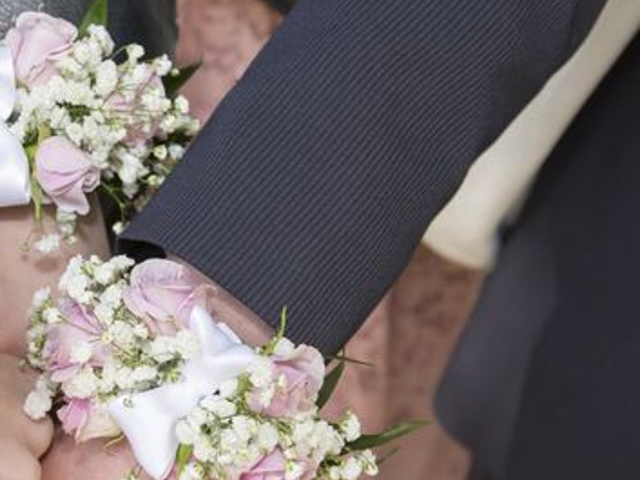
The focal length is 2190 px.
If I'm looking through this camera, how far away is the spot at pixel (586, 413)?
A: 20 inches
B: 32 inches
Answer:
B
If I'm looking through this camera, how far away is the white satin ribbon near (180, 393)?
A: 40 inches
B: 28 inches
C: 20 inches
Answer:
B
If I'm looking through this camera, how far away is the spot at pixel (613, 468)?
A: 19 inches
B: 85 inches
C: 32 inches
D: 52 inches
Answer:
C
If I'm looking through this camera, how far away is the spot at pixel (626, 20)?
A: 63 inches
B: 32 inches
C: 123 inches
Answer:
B
